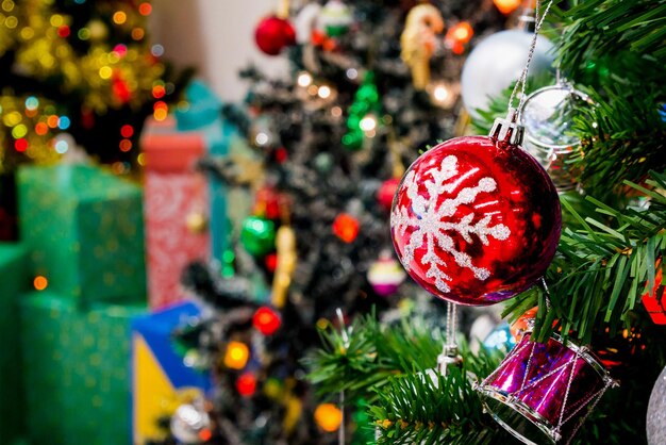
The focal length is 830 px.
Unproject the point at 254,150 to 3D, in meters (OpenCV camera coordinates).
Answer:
(-0.14, -0.13, 1.51)

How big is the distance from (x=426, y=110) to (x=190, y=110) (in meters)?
1.01

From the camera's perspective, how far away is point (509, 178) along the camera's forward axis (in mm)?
393

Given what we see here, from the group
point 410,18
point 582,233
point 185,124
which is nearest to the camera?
point 582,233

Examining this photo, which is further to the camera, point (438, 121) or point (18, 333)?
point (18, 333)

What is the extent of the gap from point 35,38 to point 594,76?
2.14 m

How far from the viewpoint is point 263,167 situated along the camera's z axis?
1.52m

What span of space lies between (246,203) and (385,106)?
0.66 metres

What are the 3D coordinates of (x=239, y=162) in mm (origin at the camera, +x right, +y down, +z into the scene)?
(-185, -119, 1637)

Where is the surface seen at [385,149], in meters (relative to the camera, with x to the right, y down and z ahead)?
(0.09, -0.12, 1.37)

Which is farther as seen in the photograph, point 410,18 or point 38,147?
point 38,147

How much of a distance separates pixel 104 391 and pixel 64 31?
1.05 metres

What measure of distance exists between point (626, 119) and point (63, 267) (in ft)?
6.64

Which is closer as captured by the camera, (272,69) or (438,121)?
(438,121)

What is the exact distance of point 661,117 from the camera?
487mm

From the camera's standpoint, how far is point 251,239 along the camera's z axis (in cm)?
149

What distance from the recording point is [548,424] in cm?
43

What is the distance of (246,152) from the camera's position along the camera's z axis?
1.83 metres

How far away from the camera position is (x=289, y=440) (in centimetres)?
154

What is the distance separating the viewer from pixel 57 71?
2.41 metres

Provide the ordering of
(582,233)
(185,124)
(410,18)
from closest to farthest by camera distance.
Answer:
(582,233), (410,18), (185,124)

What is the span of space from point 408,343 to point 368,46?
0.89 meters

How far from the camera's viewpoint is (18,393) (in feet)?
7.89
